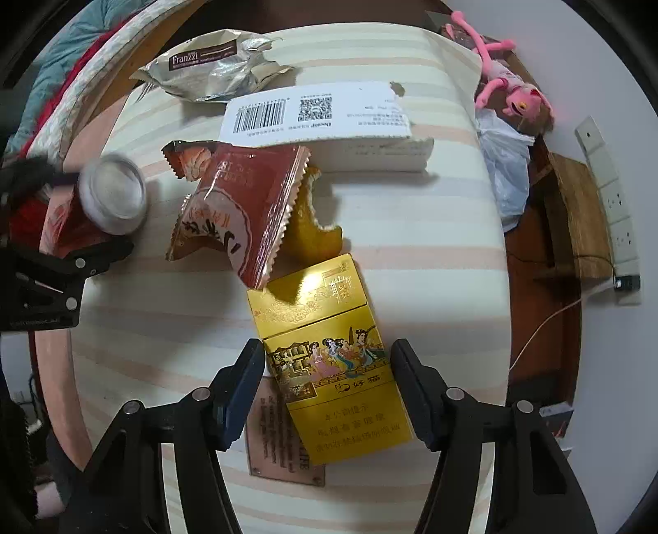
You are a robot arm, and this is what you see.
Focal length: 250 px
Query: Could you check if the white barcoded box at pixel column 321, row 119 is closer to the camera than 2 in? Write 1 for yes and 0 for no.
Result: 0
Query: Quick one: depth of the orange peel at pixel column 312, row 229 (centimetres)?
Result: 11.2 cm
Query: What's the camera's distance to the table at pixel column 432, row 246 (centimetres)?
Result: 12.4 cm
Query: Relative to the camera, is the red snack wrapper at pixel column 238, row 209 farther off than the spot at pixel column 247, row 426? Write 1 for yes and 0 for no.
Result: 0
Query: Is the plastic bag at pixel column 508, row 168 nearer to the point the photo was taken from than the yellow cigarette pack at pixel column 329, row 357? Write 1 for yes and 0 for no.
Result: 0
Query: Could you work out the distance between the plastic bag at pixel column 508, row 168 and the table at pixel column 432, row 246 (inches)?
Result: 20.9 in
